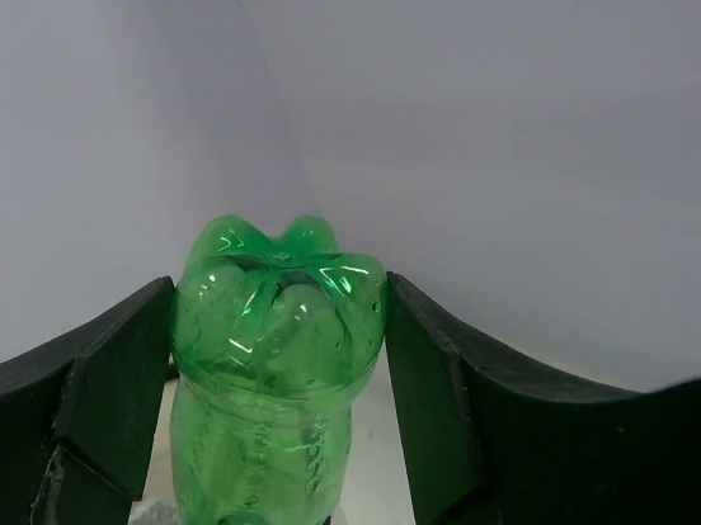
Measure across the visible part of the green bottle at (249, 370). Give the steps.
Real span ≈ 4.9 cm
Edges: (179, 369), (370, 373)
Span in pixels = √((370 − 179)² + (373 − 369)²) = 191 px
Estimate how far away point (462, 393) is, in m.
0.08
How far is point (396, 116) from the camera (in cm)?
48.1
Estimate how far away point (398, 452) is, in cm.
48.1
